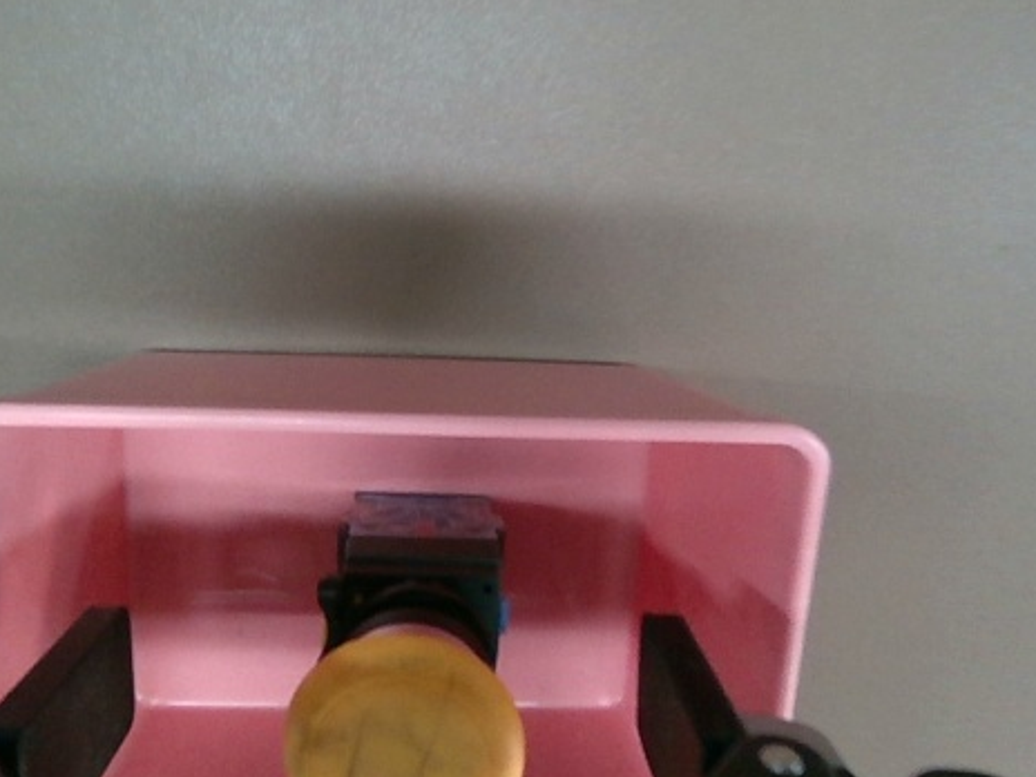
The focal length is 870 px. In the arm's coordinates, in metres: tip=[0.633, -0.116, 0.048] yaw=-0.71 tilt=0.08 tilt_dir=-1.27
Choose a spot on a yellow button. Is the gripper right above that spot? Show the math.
Yellow button: at (405, 746)
Going straight down, the gripper lands at: (393, 635)
Offset right in the picture ~ 0.001 m
Offset up in the picture ~ -0.002 m
Picture right, in the arm's axes = (cos(yaw), sin(yaw)) = (cos(-0.71), sin(-0.71)) = (0.758, -0.652)
Picture up, in the arm's axes = (-sin(yaw), cos(yaw)) = (0.652, 0.758)
Move = offset right * picture right + offset up * picture up = 0.001 * (0.758, -0.652) + (-0.002) * (0.652, 0.758) = (-0.001, -0.002) m
New position = tip + move = (0.633, -0.116) + (-0.001, -0.002) = (0.632, -0.118) m
Length of the move = sqrt((-0.001)**2 + (-0.002)**2) = 0.002 m
Lined up (within 0.02 m)? 0.002 < 0.02, so yes
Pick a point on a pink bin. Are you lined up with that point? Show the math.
Pink bin: at (802, 541)
Going straight down, the gripper lands at: (393, 635)
Offset right in the picture ~ 0.070 m
Offset up in the picture ~ 0.022 m
Picture right, in the arm's axes = (cos(yaw), sin(yaw)) = (cos(-0.71), sin(-0.71)) = (0.758, -0.652)
Picture up, in the arm's axes = (-sin(yaw), cos(yaw)) = (0.652, 0.758)
Move = offset right * picture right + offset up * picture up = 0.070 * (0.758, -0.652) + 0.022 * (0.652, 0.758) = (0.067, -0.029) m
New position = tip + move = (0.633, -0.116) + (0.067, -0.029) = (0.700, -0.145) m
Length of the move = sqrt(0.067**2 + (-0.029)**2) = 0.073 m
Lined up (within 0.02 m)? 0.073 >= 0.02, so no
